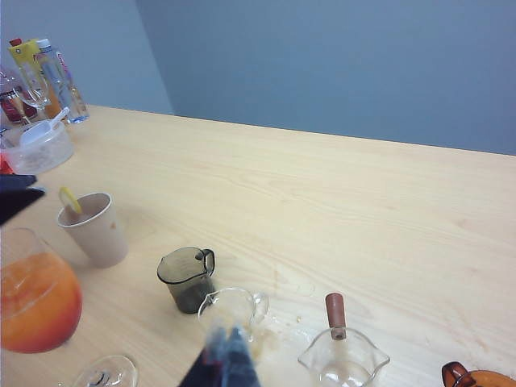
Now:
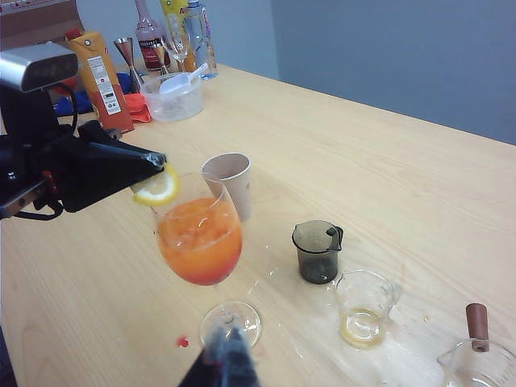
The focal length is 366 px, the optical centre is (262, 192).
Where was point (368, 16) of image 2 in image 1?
[239, 40]
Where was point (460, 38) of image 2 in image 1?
[322, 50]
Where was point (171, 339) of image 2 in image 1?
out of view
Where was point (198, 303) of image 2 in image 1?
[67, 368]
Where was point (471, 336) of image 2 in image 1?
[330, 326]
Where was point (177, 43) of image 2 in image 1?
[35, 92]
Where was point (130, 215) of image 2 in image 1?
out of view
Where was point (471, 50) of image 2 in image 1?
[333, 59]
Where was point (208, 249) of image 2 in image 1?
[26, 312]
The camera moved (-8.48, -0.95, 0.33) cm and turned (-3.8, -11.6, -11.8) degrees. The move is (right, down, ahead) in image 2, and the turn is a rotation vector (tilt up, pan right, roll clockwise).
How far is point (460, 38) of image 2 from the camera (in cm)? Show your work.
In image 1: (322, 50)
Lens distortion: small
Corrected for the turn = (322, 50) rotated by (3.8, 11.6, 11.8) degrees = (438, 36)
Parallax in x = 438 - 460 = -22 px
Pixels from centre = 438 - 262 = 176 px
Depth = (focal length * move right - pixels from centre * move ahead) / parallax = (366 * (-8.48) - 176 * 0.33) / (-22) = (-3103.68 - 58.08) / (-22) = -3161.76 / (-22) = 143.7 cm
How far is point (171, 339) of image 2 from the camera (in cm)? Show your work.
In image 1: out of view, so can't triangulate
Estimated depth ≈ 43.0 cm
